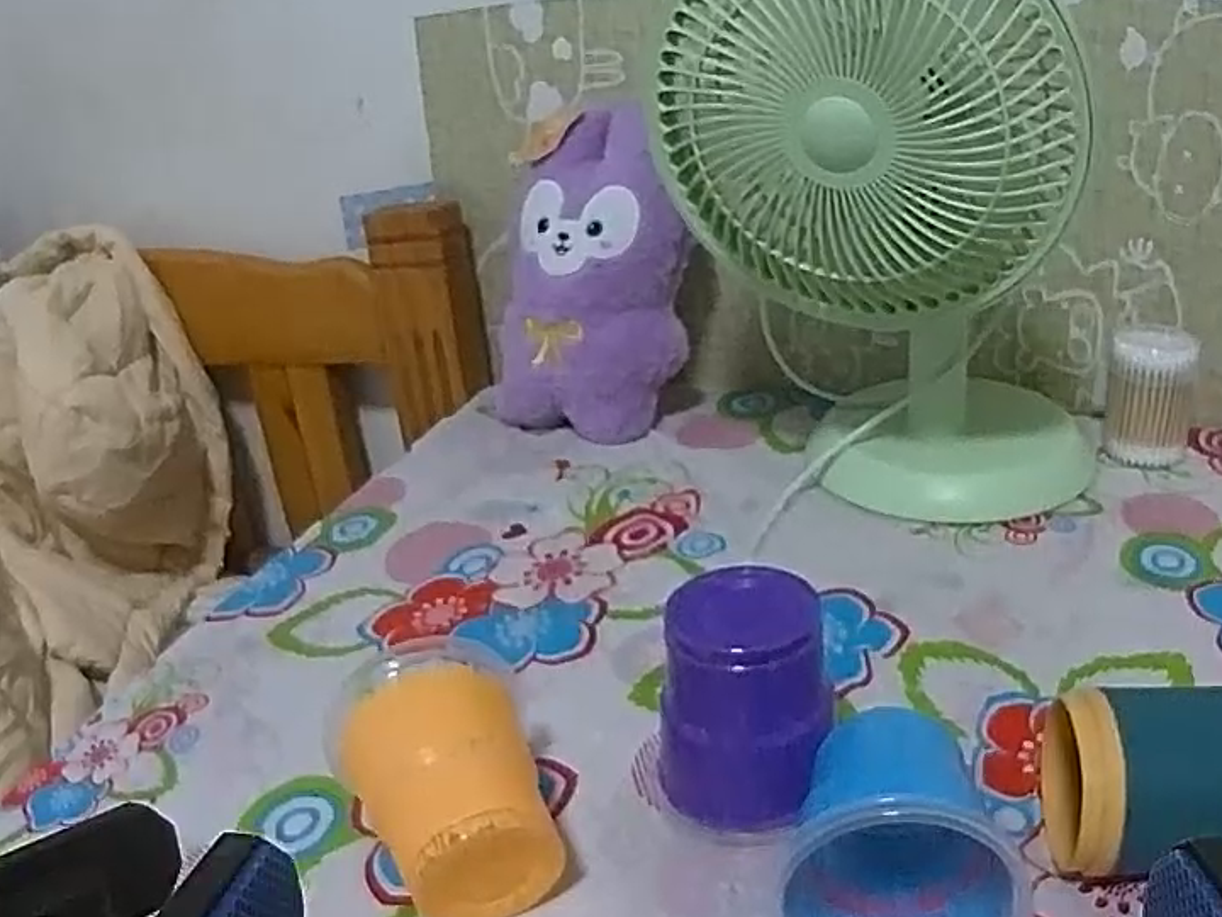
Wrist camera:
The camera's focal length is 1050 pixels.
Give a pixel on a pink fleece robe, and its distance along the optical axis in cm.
Not in frame
how wide would u say the purple cup is
Round it.
6 cm
Point to a blue cup.
893,855
